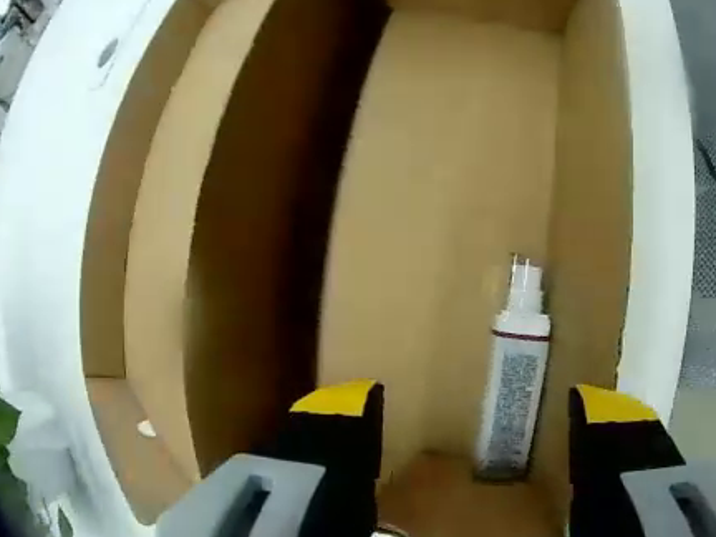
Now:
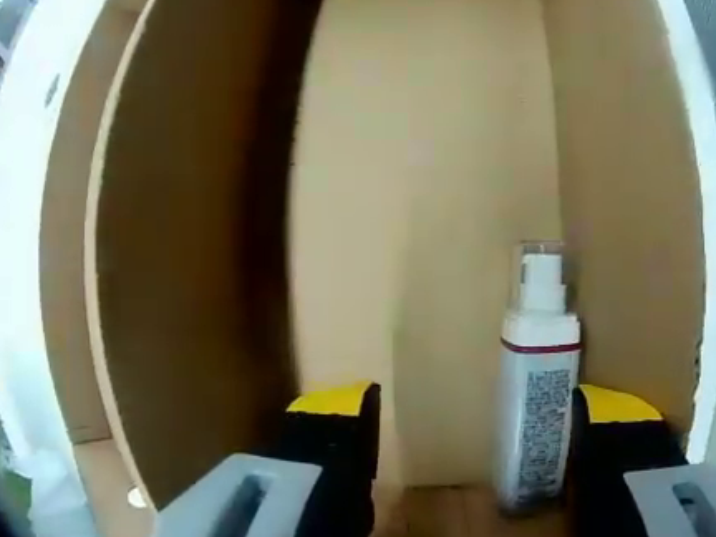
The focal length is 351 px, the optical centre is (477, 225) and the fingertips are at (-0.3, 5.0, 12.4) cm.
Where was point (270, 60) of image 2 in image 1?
[334, 80]
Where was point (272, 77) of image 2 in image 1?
[332, 95]
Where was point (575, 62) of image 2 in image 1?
[576, 120]
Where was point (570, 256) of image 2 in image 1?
[549, 269]
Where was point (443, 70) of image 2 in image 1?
[473, 113]
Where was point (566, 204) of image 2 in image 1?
[552, 227]
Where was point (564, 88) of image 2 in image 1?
[563, 138]
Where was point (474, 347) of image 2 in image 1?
[469, 333]
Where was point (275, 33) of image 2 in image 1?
[341, 58]
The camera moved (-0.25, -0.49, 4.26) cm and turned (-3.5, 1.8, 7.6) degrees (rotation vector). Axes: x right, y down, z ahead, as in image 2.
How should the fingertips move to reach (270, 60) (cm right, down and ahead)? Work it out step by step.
In image 1: (334, 80)
Lens distortion: too large to triangulate
Depth ≈ 13.9 cm
Right of the camera ≈ -10.4 cm
Down from the camera ≈ -8.3 cm
Offset = (right, down, depth) - fingertips = (-10.4, -8.3, 13.9) - (-0.3, 5.0, 12.4) = (-10.1, -13.3, 1.5) cm
Between the fingers? no
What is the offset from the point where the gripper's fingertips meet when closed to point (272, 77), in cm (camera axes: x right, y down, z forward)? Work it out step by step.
In image 1: (332, 95)
Lens distortion: too large to triangulate
Depth ≈ 14.1 cm
Right of the camera ≈ -10.2 cm
Down from the camera ≈ -7.4 cm
Offset = (right, down, depth) - fingertips = (-10.2, -7.4, 14.1) - (-0.3, 5.0, 12.4) = (-9.9, -12.4, 1.7) cm
Between the fingers? no
